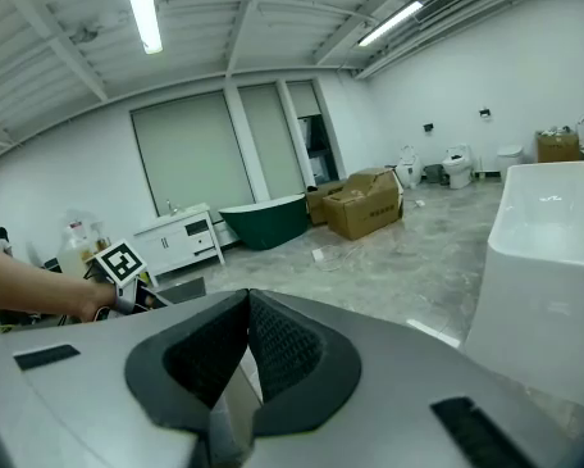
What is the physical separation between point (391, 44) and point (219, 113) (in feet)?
11.914

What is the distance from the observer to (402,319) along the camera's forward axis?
1.112 meters

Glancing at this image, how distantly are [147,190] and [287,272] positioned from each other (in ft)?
7.393

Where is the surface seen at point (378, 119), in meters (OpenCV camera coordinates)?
(2.107, -2.513, 3.940)

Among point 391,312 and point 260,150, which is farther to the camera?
point 260,150

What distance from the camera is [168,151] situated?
2354mm

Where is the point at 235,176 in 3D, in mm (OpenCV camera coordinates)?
(-907, -924, 2926)

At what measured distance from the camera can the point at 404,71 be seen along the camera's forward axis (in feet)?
9.415

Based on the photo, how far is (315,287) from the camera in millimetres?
1639

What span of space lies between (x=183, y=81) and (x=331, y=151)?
118.88 inches

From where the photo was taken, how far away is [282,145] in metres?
3.203

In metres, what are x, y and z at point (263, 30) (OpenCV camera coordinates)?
(-0.245, -2.704, 1.727)

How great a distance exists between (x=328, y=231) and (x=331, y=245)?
0.450m

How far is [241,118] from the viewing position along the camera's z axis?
2671 millimetres

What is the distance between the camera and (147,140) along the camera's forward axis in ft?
7.094

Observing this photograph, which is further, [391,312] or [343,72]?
[343,72]

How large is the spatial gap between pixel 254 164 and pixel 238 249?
136.1 centimetres

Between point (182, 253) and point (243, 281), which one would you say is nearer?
point (243, 281)

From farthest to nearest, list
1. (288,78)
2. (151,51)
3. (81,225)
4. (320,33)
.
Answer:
(288,78)
(320,33)
(81,225)
(151,51)

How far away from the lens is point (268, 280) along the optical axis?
190.1 centimetres

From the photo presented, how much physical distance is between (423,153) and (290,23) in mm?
3371

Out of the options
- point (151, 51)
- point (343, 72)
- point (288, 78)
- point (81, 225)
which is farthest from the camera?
point (343, 72)

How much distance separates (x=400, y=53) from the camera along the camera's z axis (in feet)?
8.304
